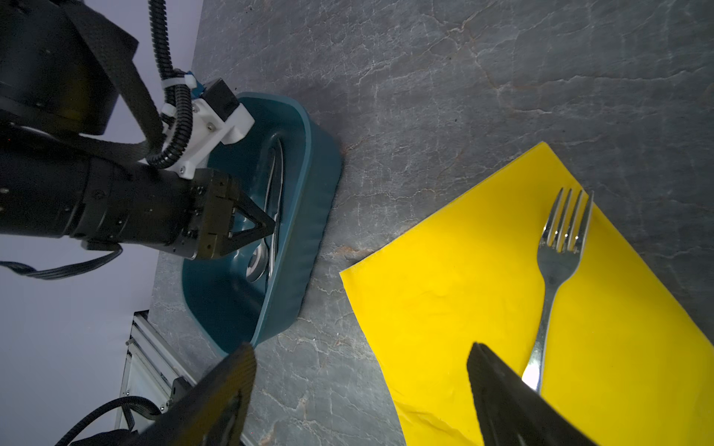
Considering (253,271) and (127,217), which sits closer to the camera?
(127,217)

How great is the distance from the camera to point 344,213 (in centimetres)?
26.7

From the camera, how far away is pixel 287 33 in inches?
13.68

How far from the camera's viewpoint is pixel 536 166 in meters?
0.18

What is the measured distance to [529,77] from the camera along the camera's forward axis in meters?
0.19

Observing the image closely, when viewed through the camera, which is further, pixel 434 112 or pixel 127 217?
pixel 434 112

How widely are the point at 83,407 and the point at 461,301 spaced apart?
0.75 metres

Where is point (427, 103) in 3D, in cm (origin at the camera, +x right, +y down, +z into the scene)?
(6.1, -9.5, 23.0)

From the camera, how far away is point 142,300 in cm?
53.7

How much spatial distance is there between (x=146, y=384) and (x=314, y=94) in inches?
23.08

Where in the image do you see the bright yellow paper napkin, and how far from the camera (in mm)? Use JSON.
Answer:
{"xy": [463, 289], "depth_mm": 197}

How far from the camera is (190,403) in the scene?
7.0 centimetres

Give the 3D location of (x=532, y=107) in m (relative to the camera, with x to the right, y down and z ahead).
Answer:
(0.127, -0.074, 0.186)

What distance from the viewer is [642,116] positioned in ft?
0.51

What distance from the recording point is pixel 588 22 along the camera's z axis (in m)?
0.17

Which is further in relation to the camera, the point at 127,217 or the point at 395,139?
the point at 395,139

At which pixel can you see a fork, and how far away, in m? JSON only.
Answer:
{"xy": [556, 270], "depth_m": 0.167}

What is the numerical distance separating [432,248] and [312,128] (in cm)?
14.5

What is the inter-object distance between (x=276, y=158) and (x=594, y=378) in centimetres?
35.0
